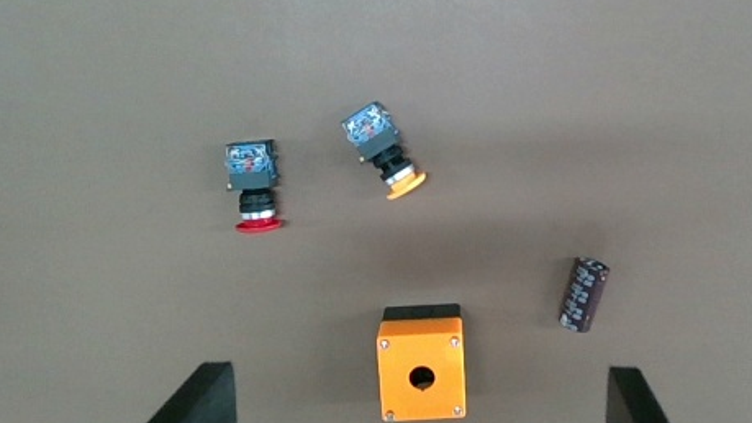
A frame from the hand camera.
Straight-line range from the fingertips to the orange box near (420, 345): 15.0 inches.
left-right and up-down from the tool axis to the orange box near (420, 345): 1.1 inches to the left / 5.6 inches down.
